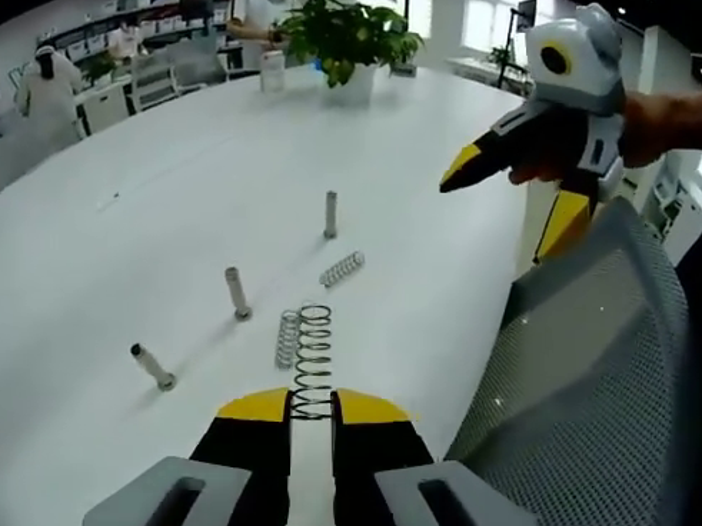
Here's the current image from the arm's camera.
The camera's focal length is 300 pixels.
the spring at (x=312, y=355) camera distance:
24.6 centimetres
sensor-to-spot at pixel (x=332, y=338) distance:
26.0 centimetres
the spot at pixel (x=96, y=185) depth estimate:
43.0 centimetres
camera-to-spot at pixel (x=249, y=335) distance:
25.3 centimetres
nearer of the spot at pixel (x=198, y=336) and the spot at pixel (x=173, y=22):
The spot at pixel (x=198, y=336)
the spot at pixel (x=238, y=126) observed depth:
62.2 centimetres
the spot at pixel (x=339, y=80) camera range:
69.1 centimetres
